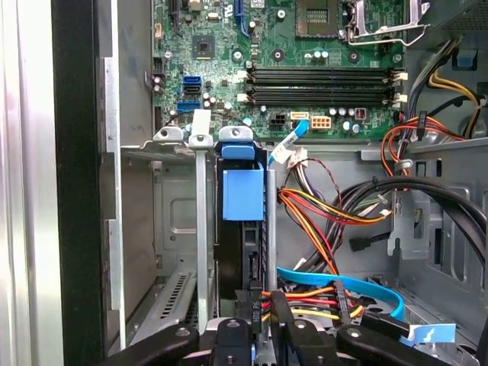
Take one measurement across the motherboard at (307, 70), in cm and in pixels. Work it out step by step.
True span ≈ 23.0 cm
Edges: (152, 70), (395, 70)
Span in pixels = 395 - 152 = 243 px
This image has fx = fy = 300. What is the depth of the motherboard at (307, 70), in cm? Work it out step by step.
Distance = focal length × true span / span in pixels = 300 × 23.0 / 243 = 28.4 cm
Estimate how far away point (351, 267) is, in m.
0.321
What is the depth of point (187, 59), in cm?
28.9
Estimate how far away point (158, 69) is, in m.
0.282
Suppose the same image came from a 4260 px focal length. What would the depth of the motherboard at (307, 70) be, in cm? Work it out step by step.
Distance = focal length × true span / span in pixels = 4260 × 23.0 / 243 = 403.2 cm
